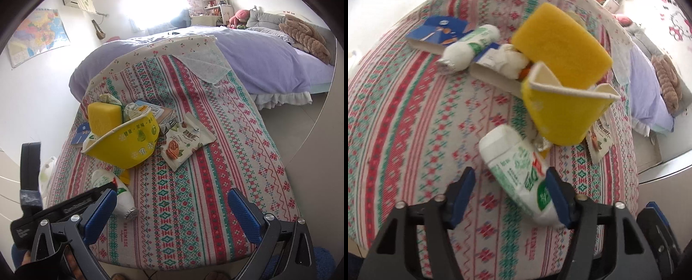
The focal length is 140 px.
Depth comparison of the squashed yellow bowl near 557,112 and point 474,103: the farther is point 474,103.
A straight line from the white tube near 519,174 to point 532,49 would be 11 centimetres long.
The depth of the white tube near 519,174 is 11 centimetres.
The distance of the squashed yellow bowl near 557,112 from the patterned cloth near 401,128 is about 16 centimetres.
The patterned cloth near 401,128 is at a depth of 11 centimetres.
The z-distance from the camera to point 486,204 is 12 centimetres.
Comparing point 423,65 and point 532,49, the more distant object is point 423,65.
